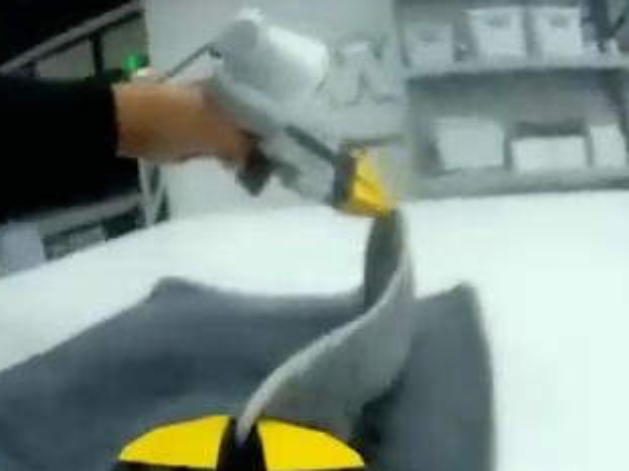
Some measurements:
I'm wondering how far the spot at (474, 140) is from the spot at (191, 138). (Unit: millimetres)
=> around 2221 mm
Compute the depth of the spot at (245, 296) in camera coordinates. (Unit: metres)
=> around 0.479 m
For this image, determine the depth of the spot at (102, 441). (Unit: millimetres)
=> around 208 mm
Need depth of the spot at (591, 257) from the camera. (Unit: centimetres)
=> around 48.4 cm
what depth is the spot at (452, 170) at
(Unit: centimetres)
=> around 229.0 cm
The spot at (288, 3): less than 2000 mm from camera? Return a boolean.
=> false
